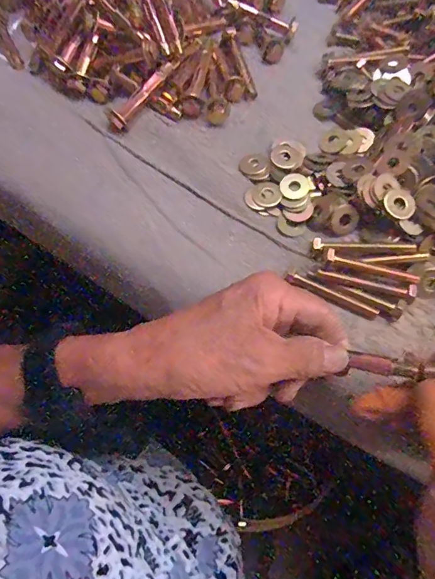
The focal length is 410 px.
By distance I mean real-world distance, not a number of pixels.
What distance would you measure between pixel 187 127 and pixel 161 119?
0.020 meters

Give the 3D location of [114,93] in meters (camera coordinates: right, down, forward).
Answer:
(-0.080, -0.153, 0.315)

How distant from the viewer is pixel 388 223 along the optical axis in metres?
0.268

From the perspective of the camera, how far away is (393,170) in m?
0.270

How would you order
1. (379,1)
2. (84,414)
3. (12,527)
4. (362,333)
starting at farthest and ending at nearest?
(379,1) > (84,414) > (362,333) > (12,527)

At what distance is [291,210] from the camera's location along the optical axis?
288 millimetres

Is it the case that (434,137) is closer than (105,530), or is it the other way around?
(105,530)

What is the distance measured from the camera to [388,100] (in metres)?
0.301

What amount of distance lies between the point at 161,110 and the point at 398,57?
19.0cm

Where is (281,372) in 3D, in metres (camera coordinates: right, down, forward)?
(0.032, 0.042, 0.204)

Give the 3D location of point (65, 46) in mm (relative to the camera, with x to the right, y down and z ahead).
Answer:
(-116, -185, 310)

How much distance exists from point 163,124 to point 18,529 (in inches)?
10.84

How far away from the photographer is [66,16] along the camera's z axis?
1.004 ft

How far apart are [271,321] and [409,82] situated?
22.6 cm

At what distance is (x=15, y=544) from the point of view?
0.611 feet

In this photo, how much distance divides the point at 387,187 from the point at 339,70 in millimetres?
127

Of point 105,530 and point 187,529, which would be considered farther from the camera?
point 187,529

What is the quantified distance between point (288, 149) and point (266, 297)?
0.480 ft

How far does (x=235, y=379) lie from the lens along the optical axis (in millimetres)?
197

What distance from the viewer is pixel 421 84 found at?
296 millimetres

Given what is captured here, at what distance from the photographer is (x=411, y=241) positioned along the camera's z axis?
265 mm

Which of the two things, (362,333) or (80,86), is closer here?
(362,333)

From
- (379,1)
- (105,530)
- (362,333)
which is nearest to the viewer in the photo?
(105,530)
